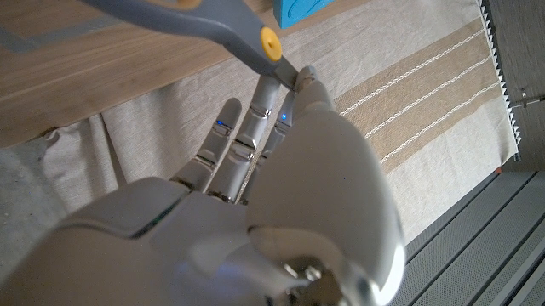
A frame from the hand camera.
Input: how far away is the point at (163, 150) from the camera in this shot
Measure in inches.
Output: The camera is 20.3 inches from the point at (163, 150).
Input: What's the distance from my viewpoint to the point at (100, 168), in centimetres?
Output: The depth is 45.1 centimetres.
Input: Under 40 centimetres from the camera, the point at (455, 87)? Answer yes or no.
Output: No
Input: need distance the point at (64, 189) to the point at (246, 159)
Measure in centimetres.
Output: roughly 54.7 centimetres
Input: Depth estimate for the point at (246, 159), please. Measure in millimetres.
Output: Roughly 117 millimetres.
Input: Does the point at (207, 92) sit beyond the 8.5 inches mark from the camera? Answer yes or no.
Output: Yes
